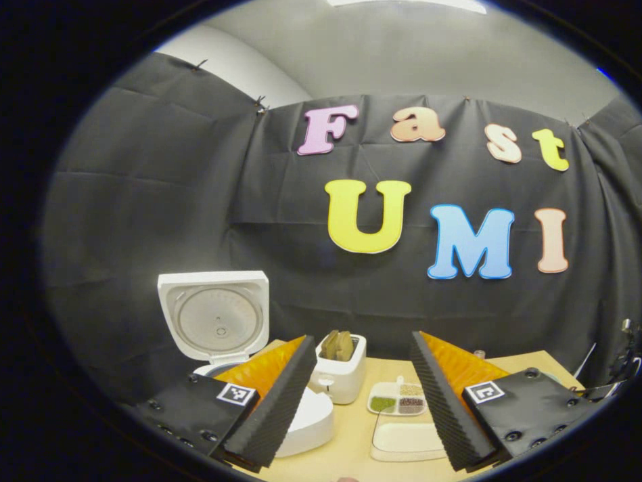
[INFO] pixel (292,392) distance from lens: 9 centimeters
[INFO] farther one between pixel (206,132) and pixel (482,276): Pixel (206,132)
[INFO] d_depth(pixel (362,306), pixel (351,358)): 30 centimeters
[INFO] estimated depth of pixel (462,118): 66 centimeters
[INFO] range to pixel (396,181): 78 centimeters
